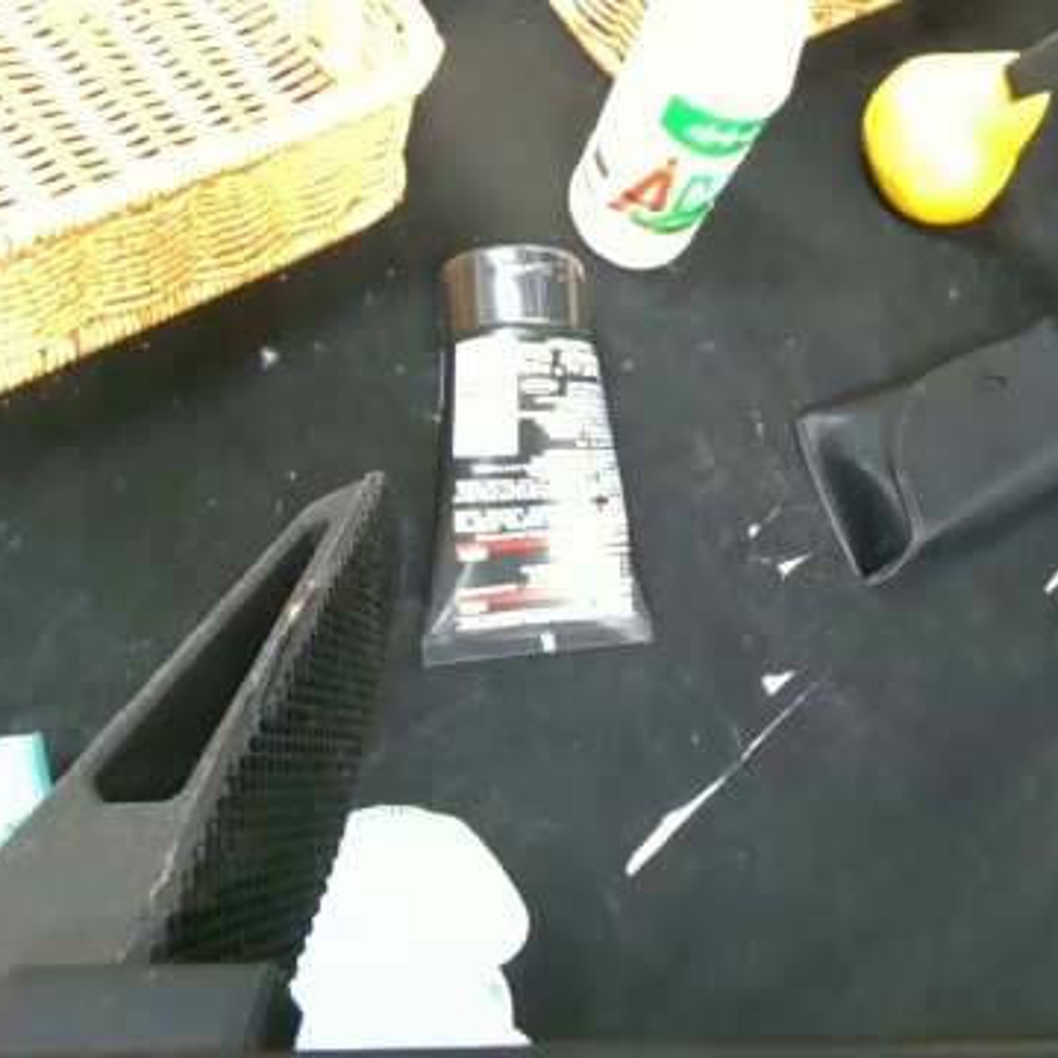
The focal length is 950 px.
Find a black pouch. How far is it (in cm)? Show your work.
Pixel: (985, 442)
Endpoints: (953, 360), (1026, 508)
Size in pixels = √((1026 − 953)² + (508 − 360)²) = 165 px
Real size ≈ 6.7 cm
Depth = focal length × real size ÷ size in pixels = 950 × 6.7 ÷ 165 = 38.6 cm
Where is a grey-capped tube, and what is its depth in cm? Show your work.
Pixel: (530, 456)
Endpoints: (492, 249), (537, 649)
Size in pixels = √((537 − 492)² + (649 − 249)²) = 403 px
Real size ≈ 12.7 cm
Depth = focal length × real size ÷ size in pixels = 950 × 12.7 ÷ 403 = 29.9 cm
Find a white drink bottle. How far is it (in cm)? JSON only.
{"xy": [686, 133], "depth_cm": 30.8}
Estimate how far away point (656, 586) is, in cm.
33.0
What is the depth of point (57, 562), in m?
0.263
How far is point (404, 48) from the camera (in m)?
0.286
